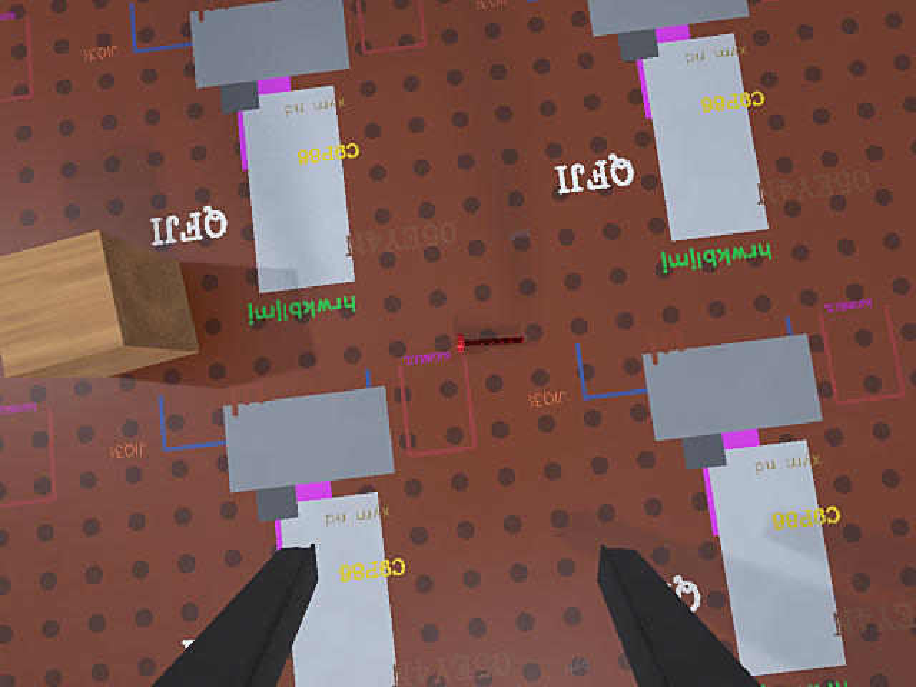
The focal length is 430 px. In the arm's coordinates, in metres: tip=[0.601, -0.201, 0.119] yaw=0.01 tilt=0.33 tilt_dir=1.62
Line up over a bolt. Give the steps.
Bolt: at (478, 342)
Spot straight below the gripper: (460, 494)
Offset right in the image ≈ 0.008 m
Offset up in the image ≈ 0.057 m
Image right, in the arm's axes = (cos(yaw), sin(yaw)) = (cos(0.01), sin(0.01)) = (1.000, 0.010)
Image up, in the arm's axes = (-sin(yaw), cos(yaw)) = (-0.010, 1.000)
Move = offset right × image right + offset up × image up = 0.008 × (1.000, 0.010) + 0.057 × (-0.010, 1.000) = (0.007, 0.057) m
New position = tip + move = (0.601, -0.201) + (0.007, 0.057) = (0.608, -0.144) m
Length of the move = √(0.007² + 0.057²) = 0.057 m
Lined up before moving (within 0.02 m)? 0.057 ≥ 0.02, so no
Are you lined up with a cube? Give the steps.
Cube: at (90, 309)
Spot straight below the gripper: (460, 494)
Offset right in the image ≈ -0.111 m
Offset up in the image ≈ 0.065 m
Image right, in the arm's axes = (cos(yaw), sin(yaw)) = (cos(0.01), sin(0.01)) = (1.000, 0.010)
Image up, in the arm's axes = (-sin(yaw), cos(yaw)) = (-0.010, 1.000)
Move = offset right × image right + offset up × image up = -0.111 × (1.000, 0.010) + 0.065 × (-0.010, 1.000) = (-0.112, 0.064) m
New position = tip + move = (0.601, -0.201) + (-0.112, 0.064) = (0.489, -0.137) m
Length of the move = √((-0.112)² + 0.064²) = 0.129 m
Lined up (within 0.02 m)? 0.129 ≥ 0.02, so no
